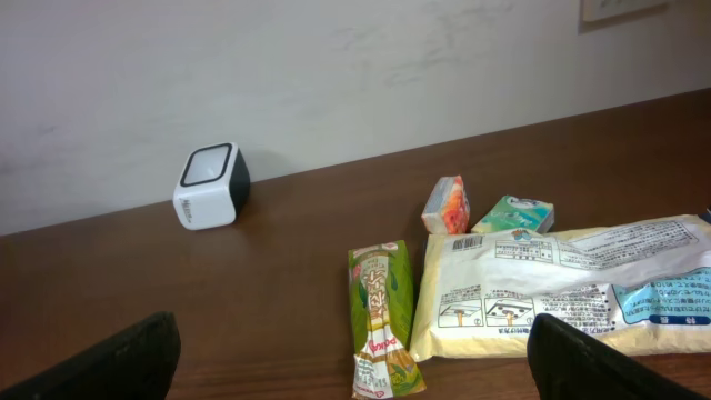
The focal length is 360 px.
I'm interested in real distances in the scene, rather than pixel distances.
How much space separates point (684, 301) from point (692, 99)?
0.523 meters

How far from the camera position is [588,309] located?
0.227 meters

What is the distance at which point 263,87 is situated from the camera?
57.8 cm

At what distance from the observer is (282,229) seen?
491 millimetres

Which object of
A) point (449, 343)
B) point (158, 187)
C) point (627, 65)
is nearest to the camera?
point (449, 343)

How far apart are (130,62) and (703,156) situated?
0.792m

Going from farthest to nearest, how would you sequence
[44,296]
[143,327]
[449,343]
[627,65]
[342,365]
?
1. [627,65]
2. [44,296]
3. [342,365]
4. [449,343]
5. [143,327]

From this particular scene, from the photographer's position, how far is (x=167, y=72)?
568mm

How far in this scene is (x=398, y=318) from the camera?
0.262m

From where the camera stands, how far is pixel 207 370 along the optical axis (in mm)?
311

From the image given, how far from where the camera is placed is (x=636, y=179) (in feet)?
1.347

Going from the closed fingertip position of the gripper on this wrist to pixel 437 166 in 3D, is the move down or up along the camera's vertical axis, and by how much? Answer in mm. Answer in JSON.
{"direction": "up", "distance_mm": 85}

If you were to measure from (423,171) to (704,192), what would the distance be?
310 millimetres

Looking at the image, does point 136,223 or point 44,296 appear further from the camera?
point 136,223

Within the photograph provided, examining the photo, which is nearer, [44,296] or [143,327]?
[143,327]

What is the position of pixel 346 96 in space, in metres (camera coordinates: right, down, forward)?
(-0.010, -0.166, 0.584)

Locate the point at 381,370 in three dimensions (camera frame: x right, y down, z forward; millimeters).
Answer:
(19, 110, 230)

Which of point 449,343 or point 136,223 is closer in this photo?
point 449,343

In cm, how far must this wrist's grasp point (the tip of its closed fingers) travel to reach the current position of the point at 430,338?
17.9

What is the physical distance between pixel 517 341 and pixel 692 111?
0.529 meters

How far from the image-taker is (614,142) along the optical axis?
49.1 cm

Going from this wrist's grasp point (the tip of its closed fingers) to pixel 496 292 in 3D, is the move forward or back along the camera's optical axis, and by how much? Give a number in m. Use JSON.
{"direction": "forward", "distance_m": 0.160}

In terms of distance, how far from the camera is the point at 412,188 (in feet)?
1.670

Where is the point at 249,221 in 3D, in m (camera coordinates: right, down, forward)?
(-0.152, 0.034, 0.532)

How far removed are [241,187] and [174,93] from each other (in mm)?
190

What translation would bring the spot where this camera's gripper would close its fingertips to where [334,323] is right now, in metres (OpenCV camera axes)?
(-0.015, 0.078, 0.230)

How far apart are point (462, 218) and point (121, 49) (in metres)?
0.563
